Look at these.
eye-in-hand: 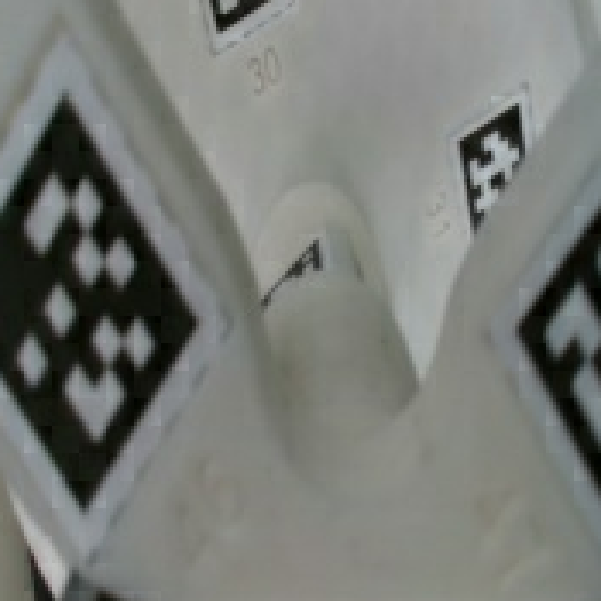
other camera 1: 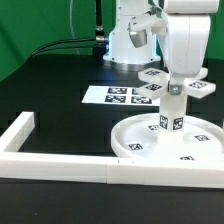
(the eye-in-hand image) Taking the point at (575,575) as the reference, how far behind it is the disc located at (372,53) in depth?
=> 3.9 inches
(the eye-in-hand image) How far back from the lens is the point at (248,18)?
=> 6.4 inches
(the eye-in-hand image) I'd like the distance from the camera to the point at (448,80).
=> 6.5 inches
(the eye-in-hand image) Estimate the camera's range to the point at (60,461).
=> 2.6 inches
